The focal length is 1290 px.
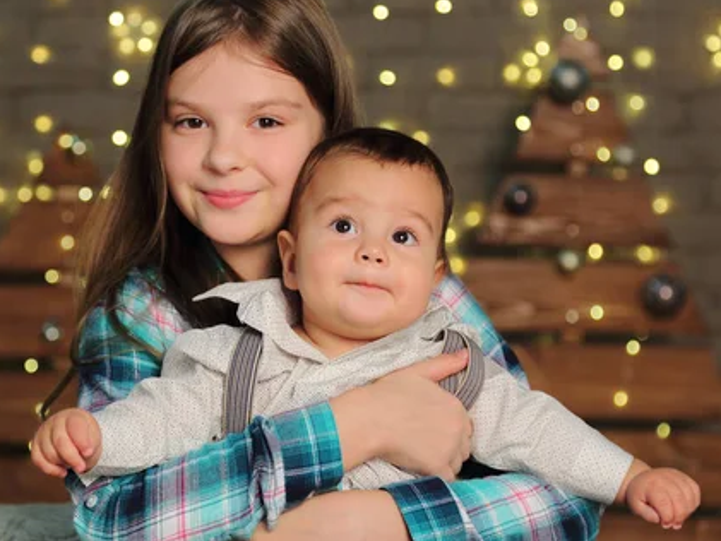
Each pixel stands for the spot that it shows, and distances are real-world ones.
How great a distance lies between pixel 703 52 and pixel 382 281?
2.47 meters

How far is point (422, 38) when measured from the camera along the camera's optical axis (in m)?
3.65

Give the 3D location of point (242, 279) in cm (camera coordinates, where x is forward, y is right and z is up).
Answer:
(182, -17, -1)

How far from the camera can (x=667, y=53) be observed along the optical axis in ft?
12.2

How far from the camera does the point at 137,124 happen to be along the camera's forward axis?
1839mm

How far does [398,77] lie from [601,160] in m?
0.67

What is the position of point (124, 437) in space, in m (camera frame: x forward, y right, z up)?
(1.41, -0.26, -0.18)

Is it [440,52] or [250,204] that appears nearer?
[250,204]

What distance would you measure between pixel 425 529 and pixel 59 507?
0.99m

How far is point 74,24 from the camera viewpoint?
11.8ft

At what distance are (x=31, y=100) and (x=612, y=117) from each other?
1589mm

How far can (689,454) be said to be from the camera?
10.8 ft

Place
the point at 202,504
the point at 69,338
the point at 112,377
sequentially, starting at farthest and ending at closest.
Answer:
the point at 69,338, the point at 112,377, the point at 202,504

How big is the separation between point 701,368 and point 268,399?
2015 millimetres

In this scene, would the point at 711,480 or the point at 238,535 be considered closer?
the point at 238,535

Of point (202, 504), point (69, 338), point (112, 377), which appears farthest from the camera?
point (69, 338)

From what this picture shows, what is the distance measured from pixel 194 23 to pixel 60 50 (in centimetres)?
197

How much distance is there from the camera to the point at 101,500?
4.67 ft

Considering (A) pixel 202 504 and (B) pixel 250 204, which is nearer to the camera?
(A) pixel 202 504

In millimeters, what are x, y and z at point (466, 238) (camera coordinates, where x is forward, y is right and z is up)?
(3639, 298, 89)

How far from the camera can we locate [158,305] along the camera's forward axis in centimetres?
174

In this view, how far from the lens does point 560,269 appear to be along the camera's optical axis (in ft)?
10.7

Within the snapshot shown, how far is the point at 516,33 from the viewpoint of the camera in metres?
3.65
